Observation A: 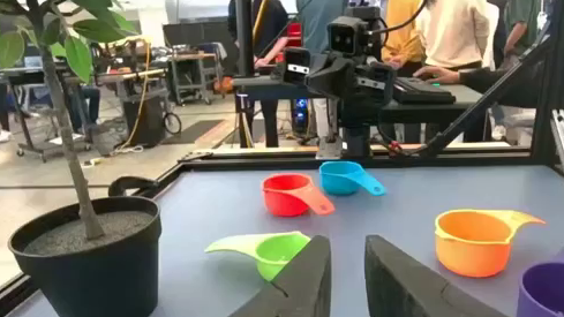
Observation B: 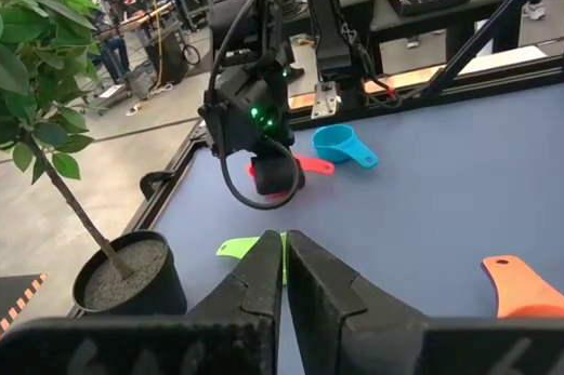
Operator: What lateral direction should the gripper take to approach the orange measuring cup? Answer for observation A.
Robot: right
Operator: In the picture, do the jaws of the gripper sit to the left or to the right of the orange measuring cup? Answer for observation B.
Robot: left
